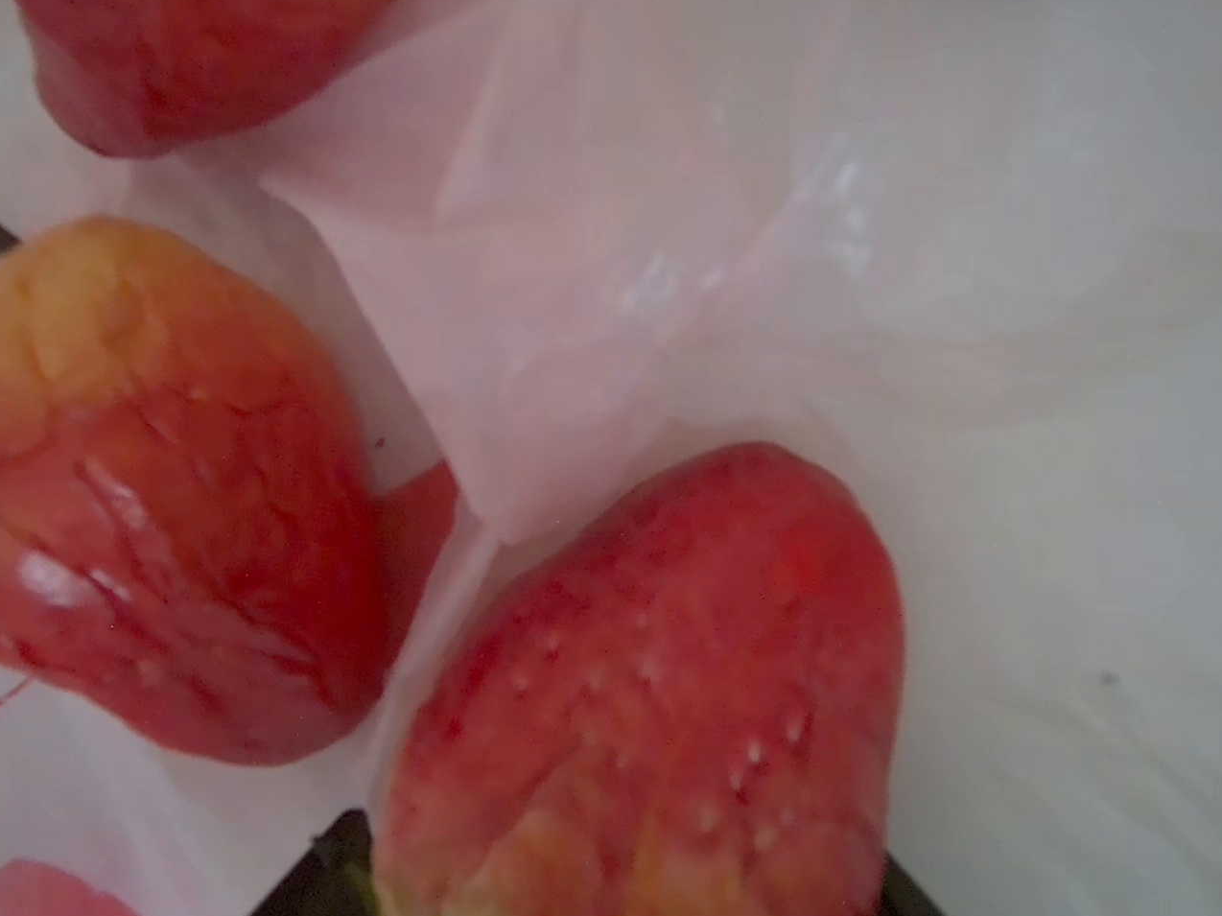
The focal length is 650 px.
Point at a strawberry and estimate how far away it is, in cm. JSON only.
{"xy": [628, 846], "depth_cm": 6.4}
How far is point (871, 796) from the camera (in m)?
0.074
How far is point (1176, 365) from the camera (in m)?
0.093
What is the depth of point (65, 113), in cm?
9.7
